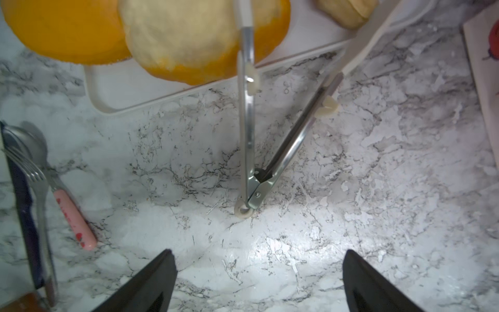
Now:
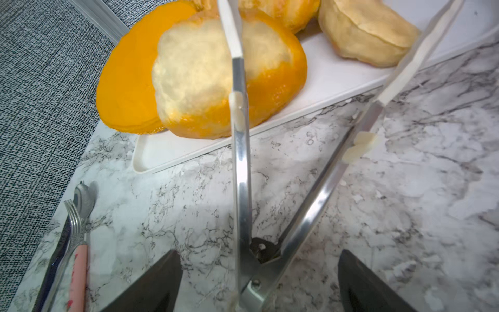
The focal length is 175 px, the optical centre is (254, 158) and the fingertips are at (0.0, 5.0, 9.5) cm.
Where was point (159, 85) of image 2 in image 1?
[140, 23]
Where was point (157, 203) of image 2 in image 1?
[141, 145]
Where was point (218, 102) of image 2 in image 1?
[217, 57]
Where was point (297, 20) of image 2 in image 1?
out of view
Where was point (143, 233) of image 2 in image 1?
[135, 172]
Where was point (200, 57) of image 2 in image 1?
[197, 5]
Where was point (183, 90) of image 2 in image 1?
[178, 39]
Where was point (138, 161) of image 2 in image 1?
[97, 99]
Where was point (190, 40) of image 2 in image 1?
out of view
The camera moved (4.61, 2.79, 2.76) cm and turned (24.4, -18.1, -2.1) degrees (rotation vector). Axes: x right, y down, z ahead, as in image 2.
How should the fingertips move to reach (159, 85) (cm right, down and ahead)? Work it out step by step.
Same point in image 1: (140, 23)
Lens distortion: small
With the camera's turn undone = (140, 23) rotated by (-24.4, 18.1, 2.1) degrees = (222, 123)
Shift in x = 222 - 159 = 63 px
Pixels from centre = 222 - 254 = -32 px
Depth = (focal length * move right - pixels from centre * move ahead) / shift = (175 * 4.61 - (-32) * 2.76) / 63 = (806.75 - (-88.32)) / 63 = 895.07 / 63 = 14.2 cm
Right of the camera ≈ -7.8 cm
Down from the camera ≈ -5.6 cm
Offset = (right, down, depth) - fingertips = (-7.8, -5.6, 14.2) - (0.0, 5.0, 9.5) = (-7.8, -10.6, 4.7) cm
Between the fingers? no
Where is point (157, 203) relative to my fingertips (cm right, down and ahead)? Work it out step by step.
Same point in image 1: (141, 145)
Lens distortion: small
With the camera's turn undone = (141, 145) rotated by (-24.4, 18.1, 2.1) degrees = (204, 216)
Shift in x = 204 - 157 = 47 px
Pixels from centre = 204 - 254 = -50 px
Depth = (focal length * move right - pixels from centre * move ahead) / shift = (175 * 4.61 - (-50) * 2.76) / 47 = (806.75 - (-138)) / 47 = 944.75 / 47 = 20.1 cm
Right of the camera ≈ -11.3 cm
Down from the camera ≈ 4.8 cm
Offset = (right, down, depth) - fingertips = (-11.3, 4.8, 20.1) - (0.0, 5.0, 9.5) = (-11.3, -0.2, 10.6) cm
Between the fingers? no
